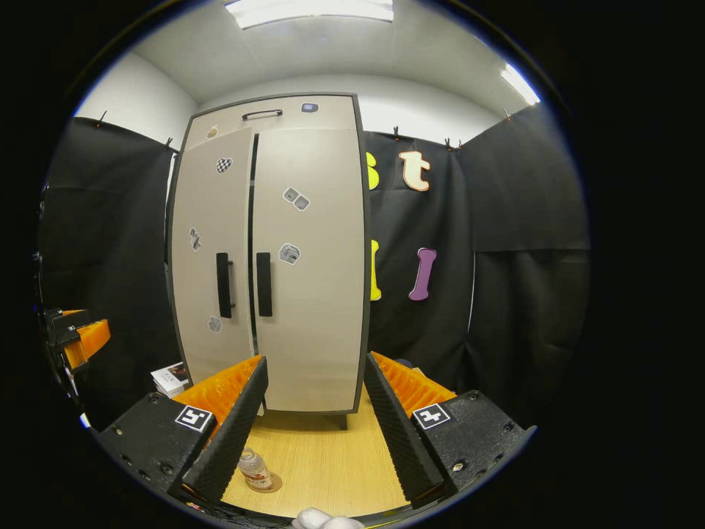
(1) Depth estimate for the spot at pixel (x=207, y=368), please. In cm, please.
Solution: Around 44 cm.
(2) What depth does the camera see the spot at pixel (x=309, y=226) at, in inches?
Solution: Around 18 in.
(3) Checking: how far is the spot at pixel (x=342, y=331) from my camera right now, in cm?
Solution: Around 48 cm.
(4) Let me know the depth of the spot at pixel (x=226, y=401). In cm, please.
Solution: Around 7 cm.
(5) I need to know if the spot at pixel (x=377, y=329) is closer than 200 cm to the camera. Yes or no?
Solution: Yes.
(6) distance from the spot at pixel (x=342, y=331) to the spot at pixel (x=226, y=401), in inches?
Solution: Around 16 in.
